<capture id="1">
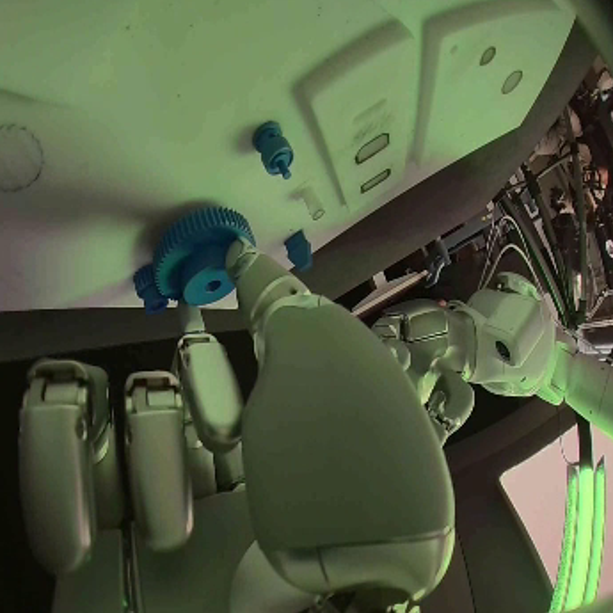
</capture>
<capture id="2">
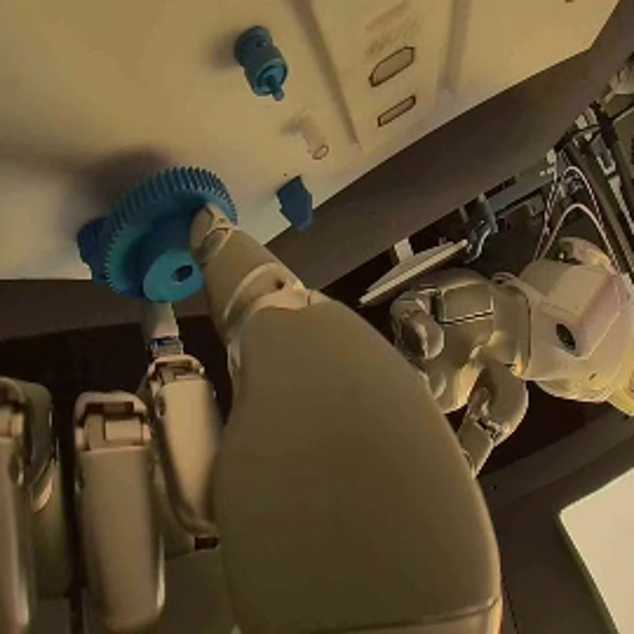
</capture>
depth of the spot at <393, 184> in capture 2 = 12.4 in.
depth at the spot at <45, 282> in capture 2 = 5.6 in.
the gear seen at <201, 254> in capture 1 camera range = 4.8 in.
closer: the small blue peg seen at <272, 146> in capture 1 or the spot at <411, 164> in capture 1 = The small blue peg seen at <272, 146> in capture 1.
